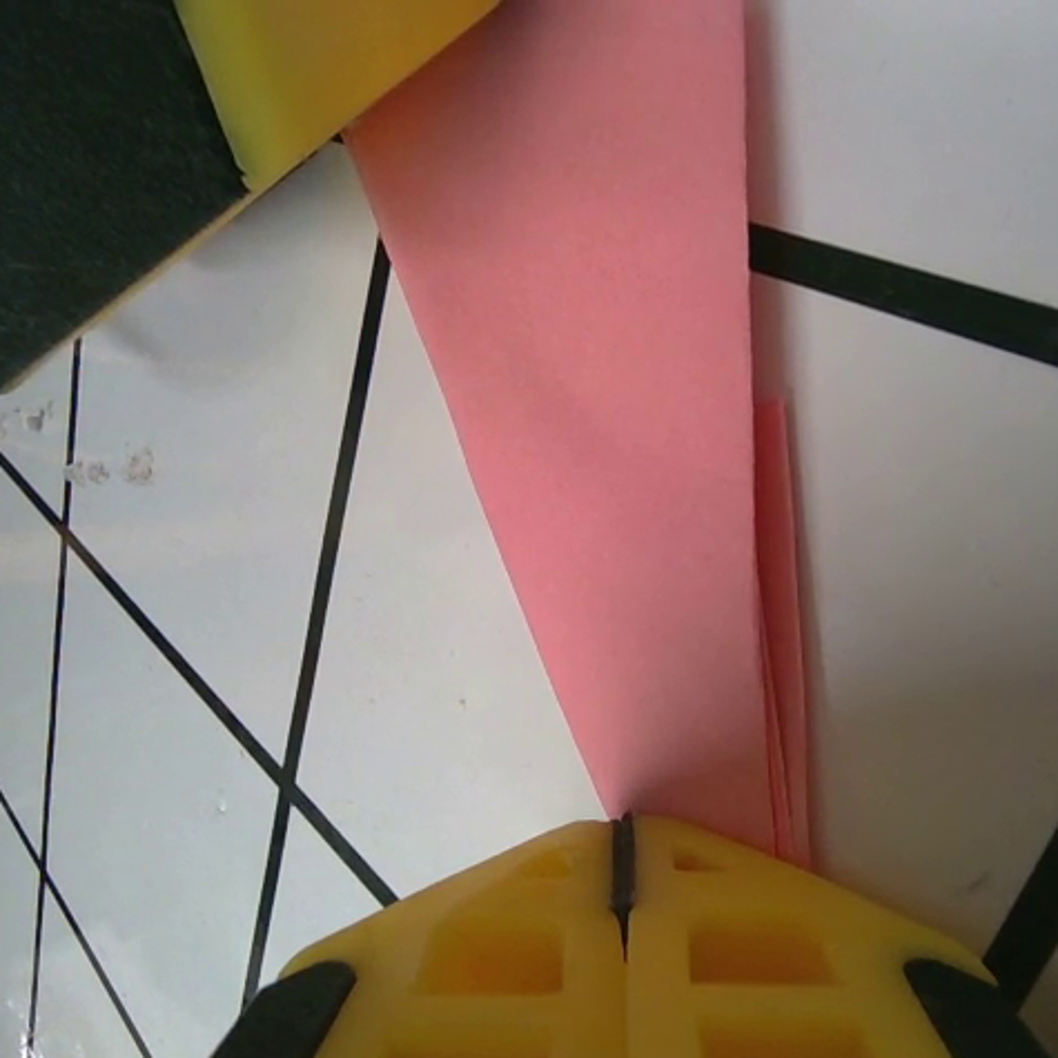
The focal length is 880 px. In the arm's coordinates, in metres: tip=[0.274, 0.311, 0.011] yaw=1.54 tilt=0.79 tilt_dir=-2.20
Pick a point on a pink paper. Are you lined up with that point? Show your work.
Pink paper: at (609, 402)
Where the gripper would land if lowered straight down: (647, 858)
Offset right in the picture ≈ -0.003 m
Offset up in the picture ≈ 0.049 m
Picture right, in the arm's axes = (cos(yaw), sin(yaw)) = (cos(1.54), sin(1.54)) = (0.031, 1.000)
Picture up, in the arm's axes = (-sin(yaw), cos(yaw)) = (-1.000, 0.031)
Move = offset right × picture right + offset up × picture up = -0.003 × (0.031, 1.000) + 0.049 × (-1.000, 0.031) = (-0.049, -0.001) m
New position = tip + move = (0.274, 0.311) + (-0.049, -0.001) = (0.225, 0.310) m
Distance to move = √((-0.049)² + (-0.001)²) = 0.049 m
Lined up (within 0.02 m)? 0.049 ≥ 0.02, so no
